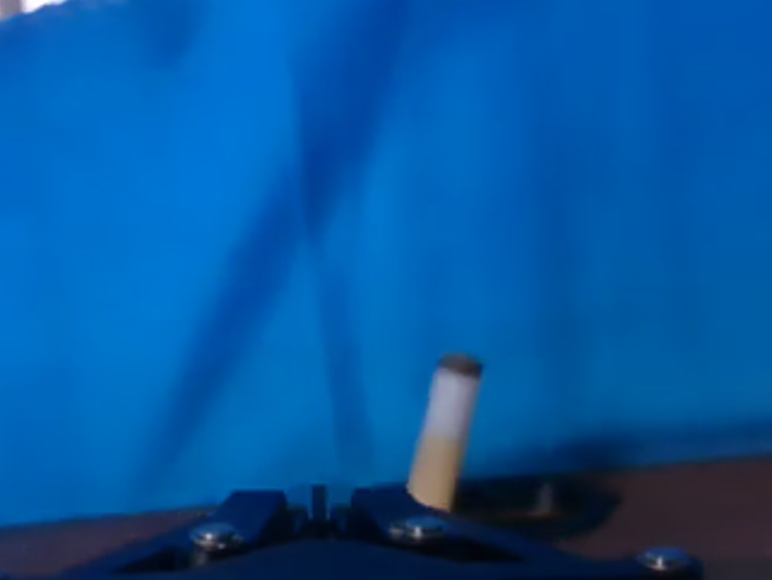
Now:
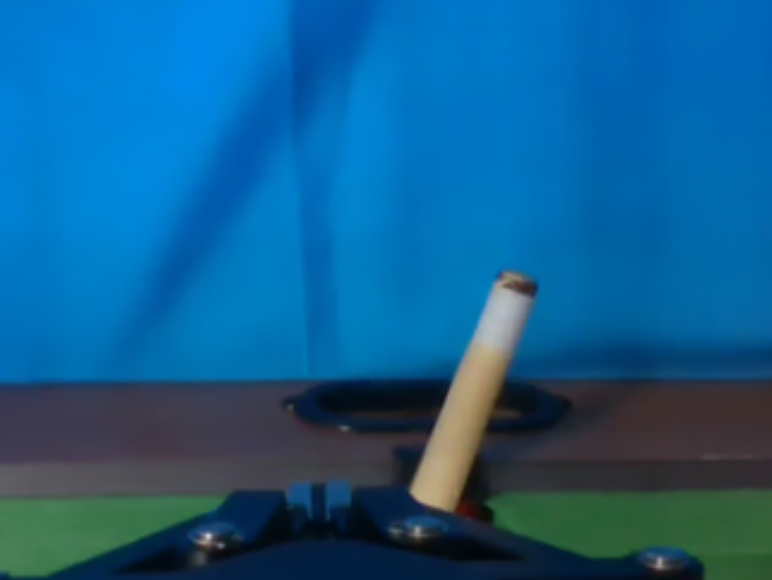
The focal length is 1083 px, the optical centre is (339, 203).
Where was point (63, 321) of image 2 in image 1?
[91, 452]
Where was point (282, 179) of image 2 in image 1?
[303, 287]
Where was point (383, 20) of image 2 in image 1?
[392, 119]
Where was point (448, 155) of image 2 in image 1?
[470, 248]
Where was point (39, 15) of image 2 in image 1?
[44, 145]
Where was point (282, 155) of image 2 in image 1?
[301, 263]
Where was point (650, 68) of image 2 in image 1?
[667, 143]
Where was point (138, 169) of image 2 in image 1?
[156, 291]
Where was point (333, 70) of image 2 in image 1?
[345, 174]
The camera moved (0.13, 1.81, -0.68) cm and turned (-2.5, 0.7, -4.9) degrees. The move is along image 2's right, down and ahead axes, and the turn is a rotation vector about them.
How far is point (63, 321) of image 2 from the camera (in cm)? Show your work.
Match in image 1: (91, 452)
Lens distortion: small
With the camera's turn undone = (91, 452) rotated by (2.5, -0.7, 4.9) degrees = (61, 381)
Disparity in y = 381 - 321 = 60 px
Pixels from centre = 381 - 203 = 178 px
Depth = (focal length * move down - pixels from centre * move ahead) / disparity = (1083 * 1.81 - 178 * (-0.68)) / 60 = (1960.23 - (-121.04)) / 60 = 2081.27 / 60 = 34.7 cm
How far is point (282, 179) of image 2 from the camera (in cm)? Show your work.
Match in image 1: (303, 287)
Lens distortion: small
With the camera's turn undone = (303, 287) rotated by (2.5, -0.7, 4.9) degrees = (285, 236)
Disparity in y = 236 - 179 = 57 px
Pixels from centre = 236 - 203 = 33 px
Depth = (focal length * move down - pixels from centre * move ahead) / disparity = (1083 * 1.81 - 33 * (-0.68)) / 57 = (1960.23 - (-22.44)) / 57 = 1982.67 / 57 = 34.8 cm
